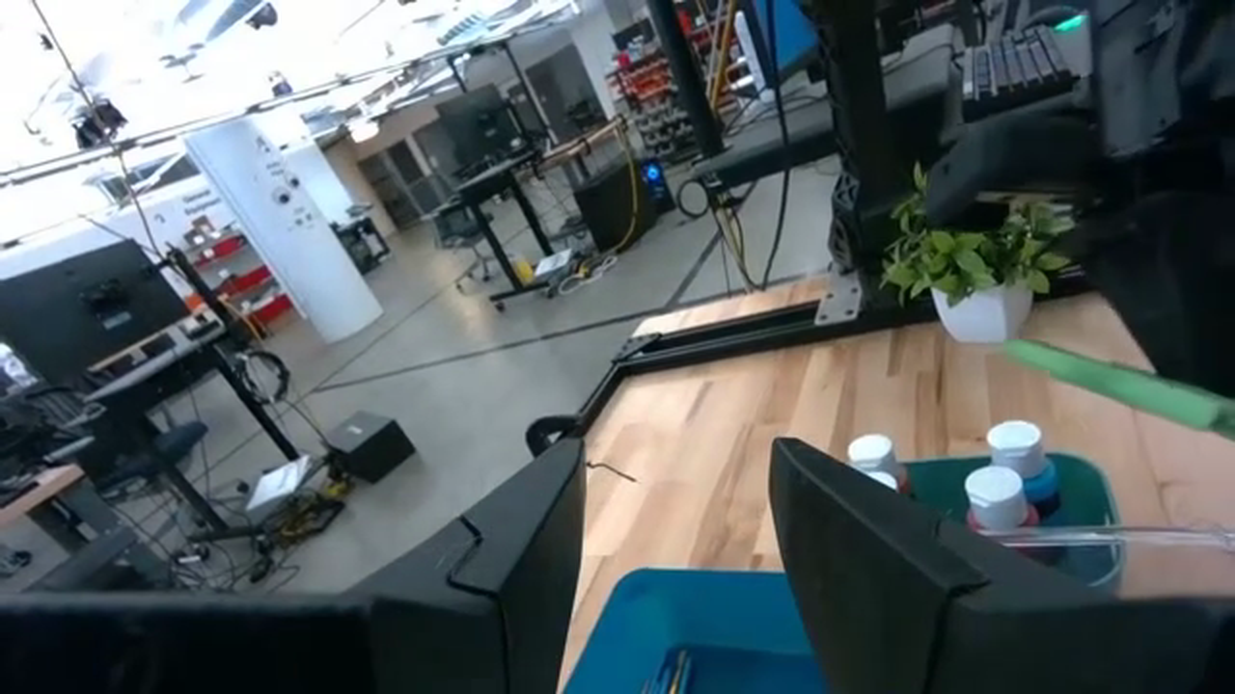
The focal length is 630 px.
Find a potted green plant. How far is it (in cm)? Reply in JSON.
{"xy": [979, 270], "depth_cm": 52.3}
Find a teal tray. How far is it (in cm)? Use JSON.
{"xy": [940, 480], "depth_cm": 41.3}
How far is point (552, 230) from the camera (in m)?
5.714
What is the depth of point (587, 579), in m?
0.558
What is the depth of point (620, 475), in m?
0.682
